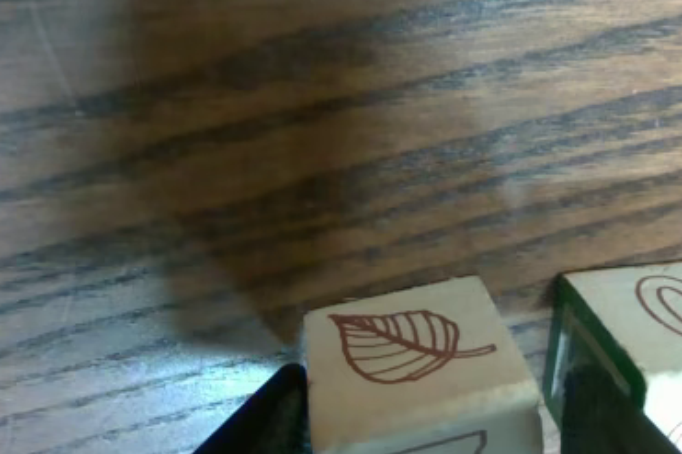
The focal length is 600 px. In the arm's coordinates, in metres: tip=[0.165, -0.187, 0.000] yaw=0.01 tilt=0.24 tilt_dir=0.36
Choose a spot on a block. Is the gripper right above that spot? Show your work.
Block: pixel (425, 425)
Going straight down, the gripper lands at: (424, 398)
Error right in the picture ≈ -0.004 m
Error up in the picture ≈ 0.011 m (measured parallel to the ground, though from here the point appears below the landing spot)
Picture right, in the arm's axes = (cos(yaw), sin(yaw)) = (cos(0.01), sin(0.01)) = (1.000, 0.010)
Picture up, in the arm's axes = (-sin(yaw), cos(yaw)) = (-0.010, 1.000)
Move = error right · picture right + error up · picture up = -0.004 · (1.000, 0.010) + 0.011 · (-0.010, 1.000) = (-0.004, 0.011) m
Target = tip + move = (0.165, -0.187) + (-0.004, 0.011) = (0.161, -0.176) m
Length of the move = √((-0.004)² + 0.011²) = 0.012 m
Lined up (within 0.02 m)? 0.012 < 0.02, so yes
